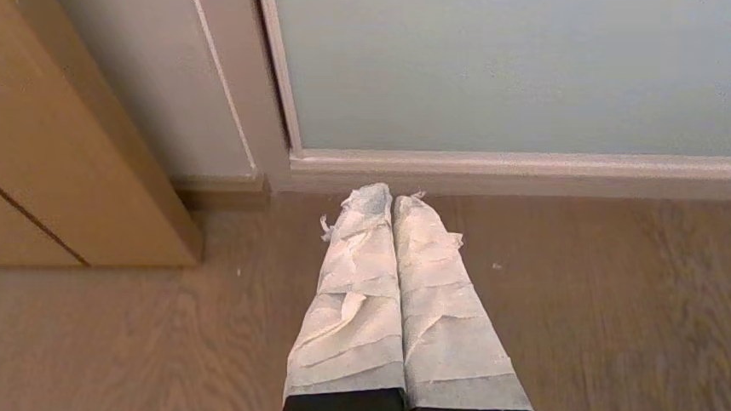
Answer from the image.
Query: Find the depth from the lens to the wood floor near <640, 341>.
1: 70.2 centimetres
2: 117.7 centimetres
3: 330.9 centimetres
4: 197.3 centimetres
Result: 1
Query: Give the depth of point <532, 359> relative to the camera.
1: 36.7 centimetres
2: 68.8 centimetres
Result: 2
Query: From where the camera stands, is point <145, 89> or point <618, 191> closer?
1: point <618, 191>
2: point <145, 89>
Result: 2
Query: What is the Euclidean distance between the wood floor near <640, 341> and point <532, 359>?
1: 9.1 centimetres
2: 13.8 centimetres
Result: 2
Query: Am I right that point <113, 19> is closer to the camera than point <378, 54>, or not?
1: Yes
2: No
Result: 1
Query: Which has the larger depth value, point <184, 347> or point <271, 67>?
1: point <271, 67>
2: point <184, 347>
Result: 2
